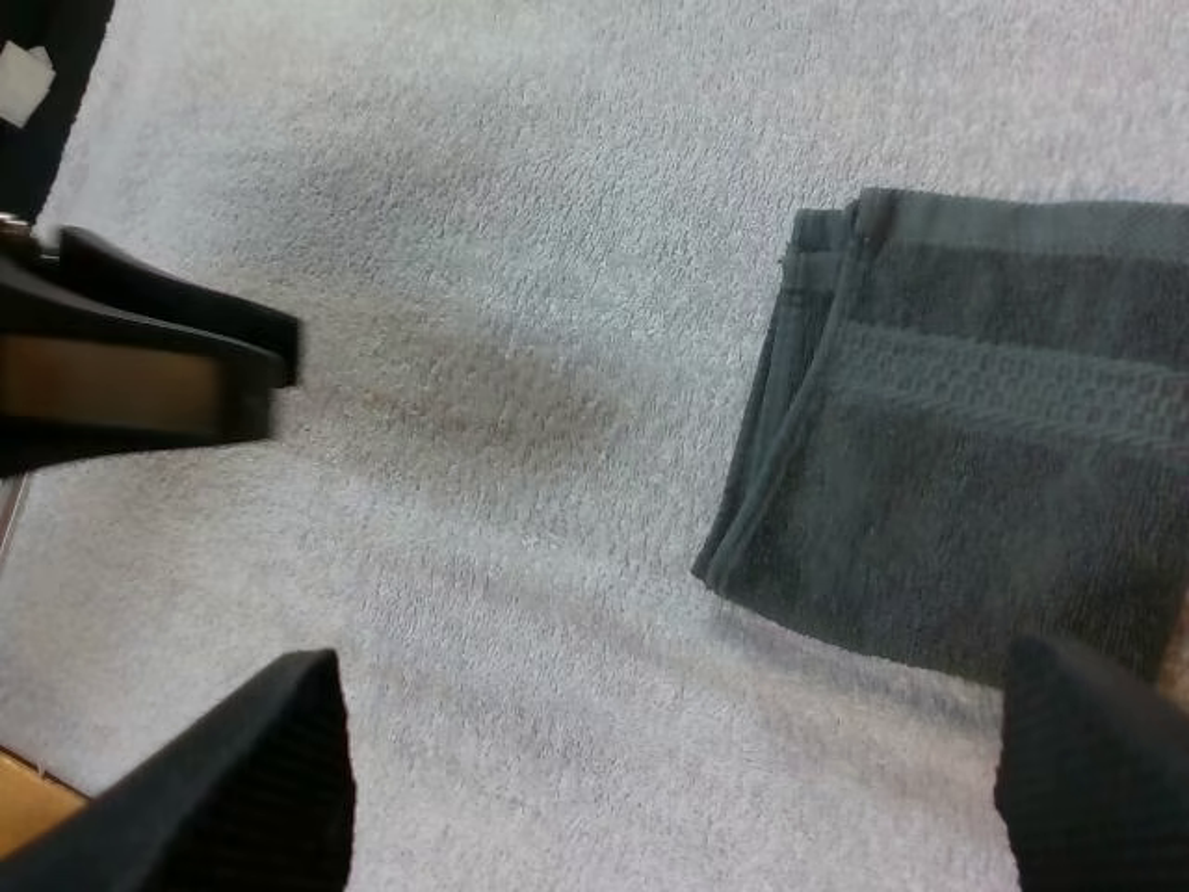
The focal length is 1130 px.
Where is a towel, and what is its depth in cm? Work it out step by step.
Pixel: (955, 482)
Opposite edges: (936, 667), (962, 199)
Size in the image = √((962 − 936)² + (667 − 199)²) = 469 px
Real size ≈ 16.5 cm
Depth = focal length × real size / size in the image = 1130 × 16.5 / 469 = 39.8 cm
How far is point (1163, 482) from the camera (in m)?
0.35
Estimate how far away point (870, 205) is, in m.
0.42
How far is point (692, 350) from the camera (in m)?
0.44
